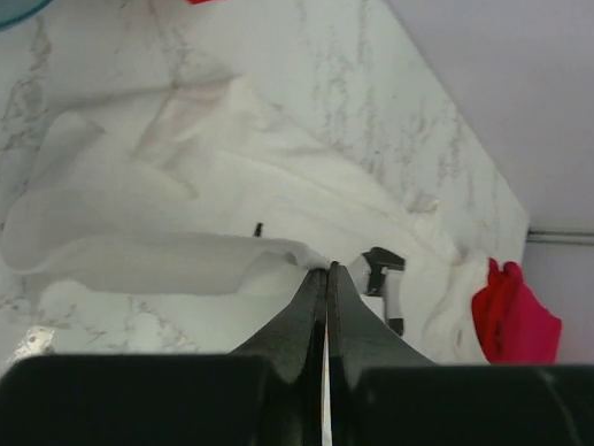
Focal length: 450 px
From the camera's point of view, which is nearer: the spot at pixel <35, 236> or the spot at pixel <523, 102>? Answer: the spot at pixel <35, 236>
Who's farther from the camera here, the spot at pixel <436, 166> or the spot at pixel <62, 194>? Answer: the spot at pixel <436, 166>
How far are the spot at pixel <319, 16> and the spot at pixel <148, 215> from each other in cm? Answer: 28 centimeters
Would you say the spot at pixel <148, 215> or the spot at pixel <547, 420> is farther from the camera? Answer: the spot at pixel <148, 215>
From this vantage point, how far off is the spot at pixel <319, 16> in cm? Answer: 47 centimeters
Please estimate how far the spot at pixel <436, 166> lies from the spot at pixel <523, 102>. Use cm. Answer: 15 centimeters
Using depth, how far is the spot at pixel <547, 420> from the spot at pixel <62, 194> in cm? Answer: 33 centimeters
